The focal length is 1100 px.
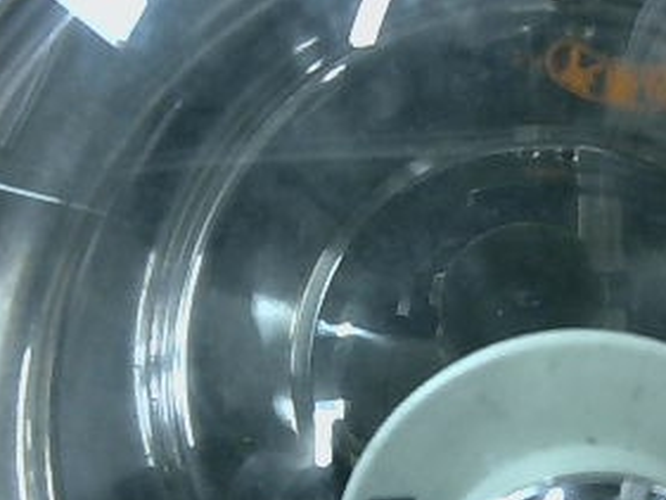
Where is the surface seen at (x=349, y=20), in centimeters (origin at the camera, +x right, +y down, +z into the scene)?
(0.3, -4.0, 19.7)

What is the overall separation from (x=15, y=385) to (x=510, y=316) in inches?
3.47

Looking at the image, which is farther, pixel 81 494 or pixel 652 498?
pixel 81 494

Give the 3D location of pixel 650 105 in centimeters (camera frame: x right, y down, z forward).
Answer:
(5.7, -2.6, 19.4)

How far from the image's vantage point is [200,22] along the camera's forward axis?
197 millimetres

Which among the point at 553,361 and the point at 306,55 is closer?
the point at 553,361

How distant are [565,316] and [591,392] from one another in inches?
2.17

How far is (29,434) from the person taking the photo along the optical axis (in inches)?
7.95

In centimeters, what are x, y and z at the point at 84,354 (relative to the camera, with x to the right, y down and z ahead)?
(-4.4, 1.9, 20.5)

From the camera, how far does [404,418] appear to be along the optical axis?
0.495ft

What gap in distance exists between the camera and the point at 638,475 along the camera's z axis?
13.2 cm

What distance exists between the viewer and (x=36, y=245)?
0.20m

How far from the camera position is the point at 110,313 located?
0.21 meters

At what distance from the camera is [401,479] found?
0.15 metres

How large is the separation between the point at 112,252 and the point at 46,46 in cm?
3.7

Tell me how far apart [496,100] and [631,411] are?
7.5 centimetres

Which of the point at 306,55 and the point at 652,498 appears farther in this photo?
the point at 306,55

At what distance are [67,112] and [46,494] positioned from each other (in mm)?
67

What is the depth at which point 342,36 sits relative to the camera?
198 millimetres

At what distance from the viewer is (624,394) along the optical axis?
0.14m
